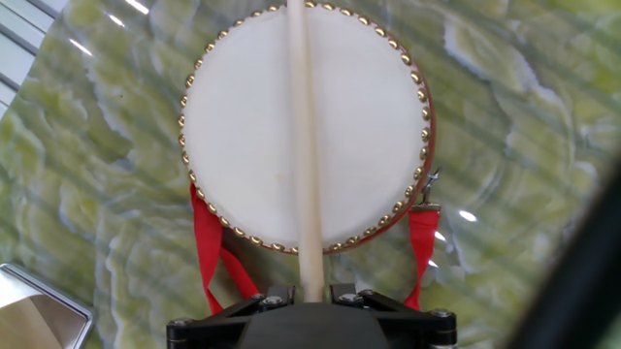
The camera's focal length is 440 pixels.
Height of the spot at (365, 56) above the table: 11 centimeters
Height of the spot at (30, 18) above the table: 0 centimeters
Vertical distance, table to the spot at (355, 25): 11 centimeters
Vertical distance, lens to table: 39 centimeters
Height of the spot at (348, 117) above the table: 11 centimeters
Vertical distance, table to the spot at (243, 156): 11 centimeters
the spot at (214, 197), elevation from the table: 11 centimeters
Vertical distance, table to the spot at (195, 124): 11 centimeters
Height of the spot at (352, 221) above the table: 11 centimeters
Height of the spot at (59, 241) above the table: 0 centimeters
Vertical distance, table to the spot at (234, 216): 11 centimeters
